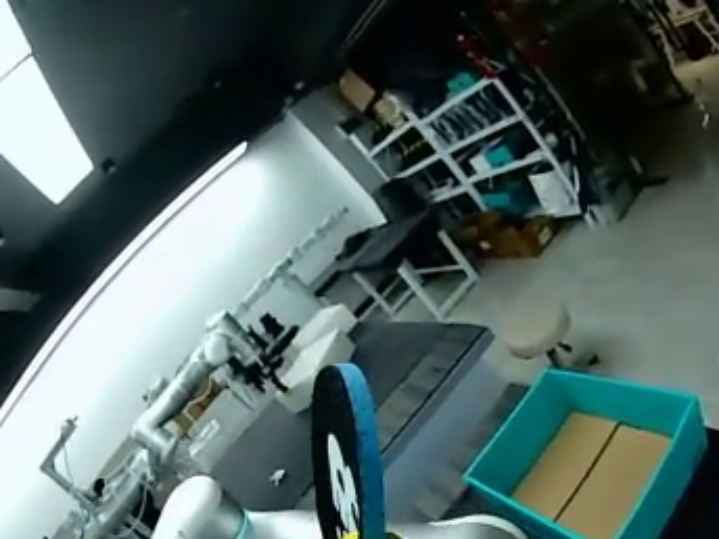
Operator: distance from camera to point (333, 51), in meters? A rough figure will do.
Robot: 4.49 m
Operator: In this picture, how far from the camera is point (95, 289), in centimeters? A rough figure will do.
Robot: 399 cm
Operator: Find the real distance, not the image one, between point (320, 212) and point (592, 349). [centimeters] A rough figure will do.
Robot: 348 cm
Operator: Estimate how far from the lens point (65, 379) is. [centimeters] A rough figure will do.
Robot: 390 cm
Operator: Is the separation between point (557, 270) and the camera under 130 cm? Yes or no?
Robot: No
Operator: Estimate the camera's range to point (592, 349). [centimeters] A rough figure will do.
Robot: 212 cm
